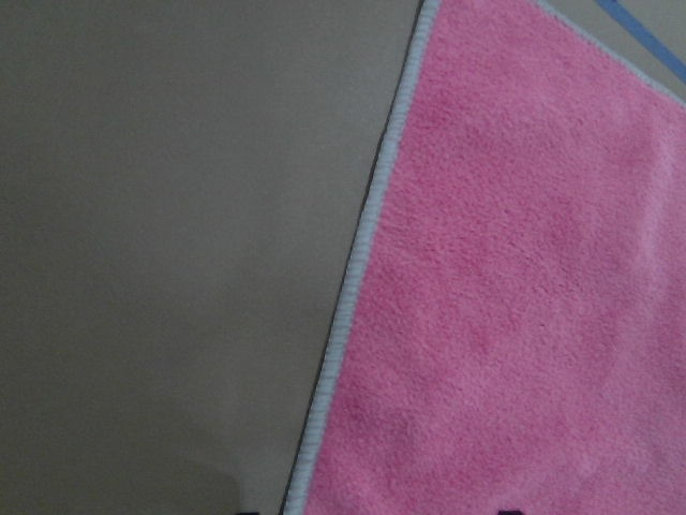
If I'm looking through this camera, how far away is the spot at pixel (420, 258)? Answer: 18.7 cm
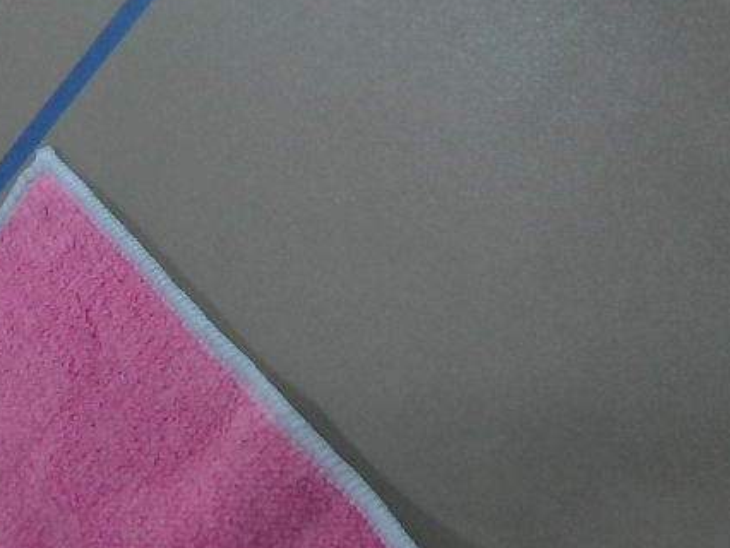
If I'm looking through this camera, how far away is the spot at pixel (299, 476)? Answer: 20.3 cm
